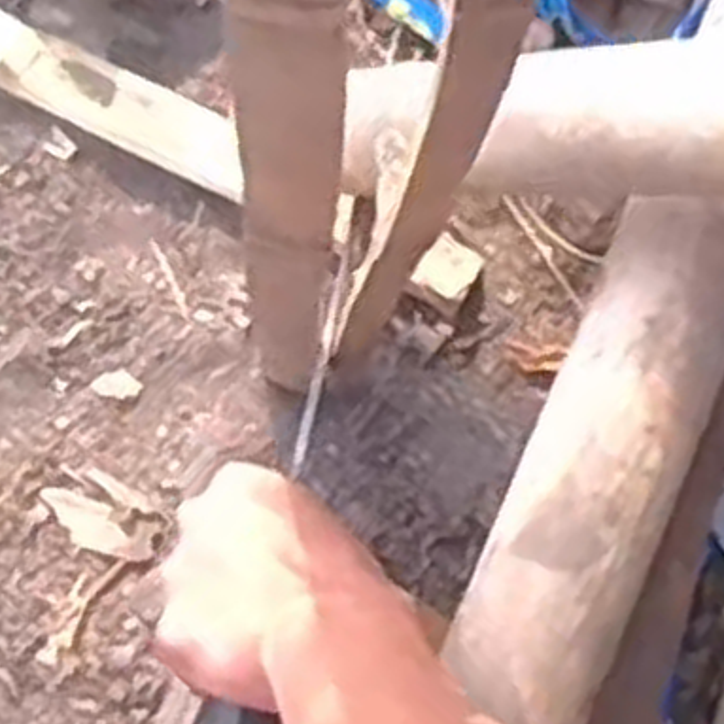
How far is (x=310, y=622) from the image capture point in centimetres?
48.6

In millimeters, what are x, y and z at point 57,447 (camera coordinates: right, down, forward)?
(-146, 41, 708)

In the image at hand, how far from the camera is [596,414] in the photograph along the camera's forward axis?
0.559m

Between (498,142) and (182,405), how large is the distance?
0.239 meters

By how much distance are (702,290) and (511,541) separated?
0.394 feet

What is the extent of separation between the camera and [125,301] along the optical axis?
0.727 m

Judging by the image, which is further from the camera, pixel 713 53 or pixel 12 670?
pixel 12 670

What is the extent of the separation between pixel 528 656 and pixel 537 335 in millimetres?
241

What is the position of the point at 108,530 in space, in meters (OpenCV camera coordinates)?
(-0.118, 0.078, 0.692)

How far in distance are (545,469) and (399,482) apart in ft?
0.532

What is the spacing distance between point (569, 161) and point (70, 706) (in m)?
0.335

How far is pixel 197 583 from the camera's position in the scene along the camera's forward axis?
55.0 cm

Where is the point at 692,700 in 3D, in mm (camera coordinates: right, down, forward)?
(146, 149, 680)

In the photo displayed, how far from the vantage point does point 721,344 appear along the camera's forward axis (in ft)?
1.869

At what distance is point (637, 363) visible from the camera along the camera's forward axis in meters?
0.561

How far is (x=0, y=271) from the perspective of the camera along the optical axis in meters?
0.734

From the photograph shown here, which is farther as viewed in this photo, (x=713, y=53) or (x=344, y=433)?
(x=344, y=433)

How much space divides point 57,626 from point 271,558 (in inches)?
7.15

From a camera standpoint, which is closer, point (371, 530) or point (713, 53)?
point (713, 53)

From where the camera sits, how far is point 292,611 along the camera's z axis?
1.664 ft

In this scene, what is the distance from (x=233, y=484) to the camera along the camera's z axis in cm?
57.3
